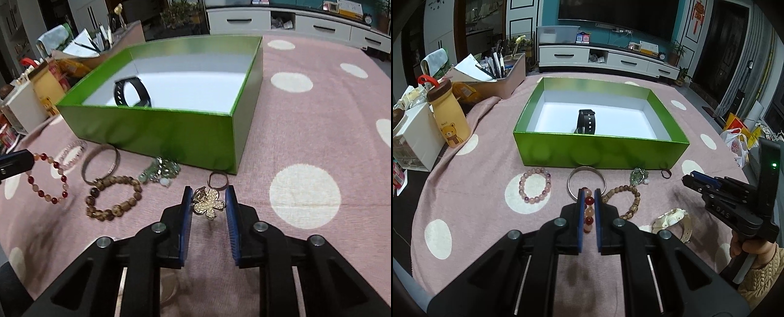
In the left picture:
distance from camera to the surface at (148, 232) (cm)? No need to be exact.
about 8 cm
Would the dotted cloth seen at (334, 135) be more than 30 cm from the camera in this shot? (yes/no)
no
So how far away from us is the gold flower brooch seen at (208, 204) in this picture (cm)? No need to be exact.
about 12 cm
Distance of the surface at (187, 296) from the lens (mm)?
about 118 mm
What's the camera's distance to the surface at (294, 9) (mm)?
about 1089 mm
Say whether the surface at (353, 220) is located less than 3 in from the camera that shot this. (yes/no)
no
